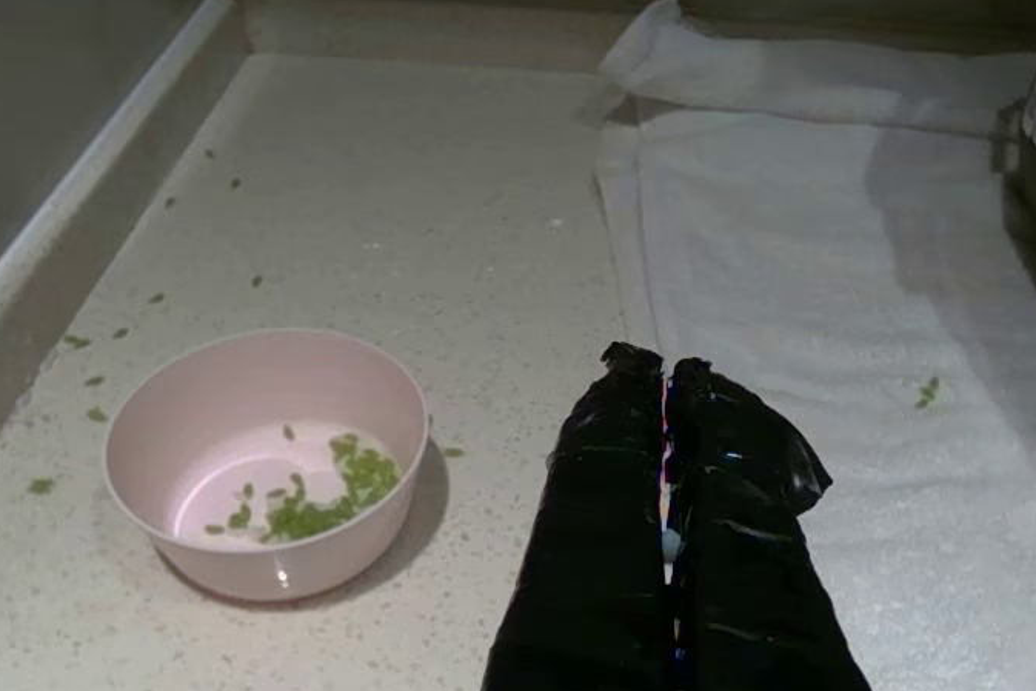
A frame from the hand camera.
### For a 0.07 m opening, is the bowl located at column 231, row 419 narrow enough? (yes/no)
no

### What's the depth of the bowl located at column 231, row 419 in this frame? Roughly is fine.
0.42 m from the camera.

